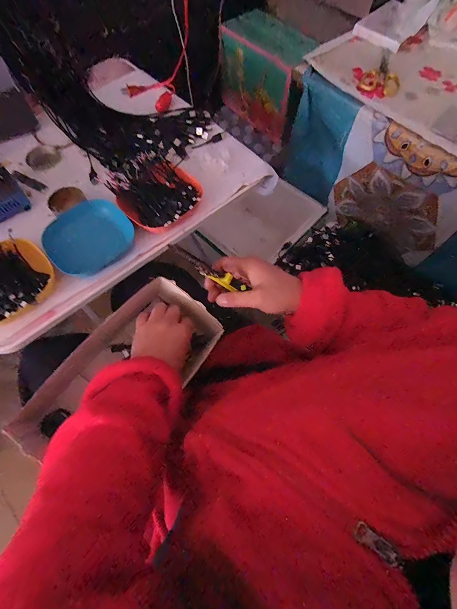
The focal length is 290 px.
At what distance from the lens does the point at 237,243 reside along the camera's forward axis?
42.21 inches

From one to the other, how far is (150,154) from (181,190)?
0.13 metres

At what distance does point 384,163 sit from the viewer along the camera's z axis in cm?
65.6

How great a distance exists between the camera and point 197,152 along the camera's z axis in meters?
0.59

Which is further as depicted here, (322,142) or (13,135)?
(322,142)

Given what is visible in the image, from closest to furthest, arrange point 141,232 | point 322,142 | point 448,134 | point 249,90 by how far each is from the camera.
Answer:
point 141,232, point 448,134, point 322,142, point 249,90

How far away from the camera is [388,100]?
615mm

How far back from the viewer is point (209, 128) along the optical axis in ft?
2.02

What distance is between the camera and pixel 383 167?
2.178 feet

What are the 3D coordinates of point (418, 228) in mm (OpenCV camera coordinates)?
(471, -188, 714)

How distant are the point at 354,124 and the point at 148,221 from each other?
52.5 centimetres

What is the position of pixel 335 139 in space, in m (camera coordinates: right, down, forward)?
(0.266, -0.412, 0.716)

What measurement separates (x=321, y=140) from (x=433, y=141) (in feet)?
0.86

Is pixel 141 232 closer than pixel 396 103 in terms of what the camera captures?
Yes

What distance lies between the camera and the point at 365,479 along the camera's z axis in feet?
1.04

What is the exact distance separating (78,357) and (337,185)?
777 mm

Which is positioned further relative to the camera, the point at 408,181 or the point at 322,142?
the point at 322,142

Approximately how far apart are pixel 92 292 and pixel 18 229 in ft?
0.60

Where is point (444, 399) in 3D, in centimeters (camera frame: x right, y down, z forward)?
(24.1, 10.7, 32.2)

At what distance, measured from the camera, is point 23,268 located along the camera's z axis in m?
0.46

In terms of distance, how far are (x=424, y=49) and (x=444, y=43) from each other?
41mm

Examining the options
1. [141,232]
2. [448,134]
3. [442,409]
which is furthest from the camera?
[448,134]

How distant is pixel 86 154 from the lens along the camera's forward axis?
0.60 metres
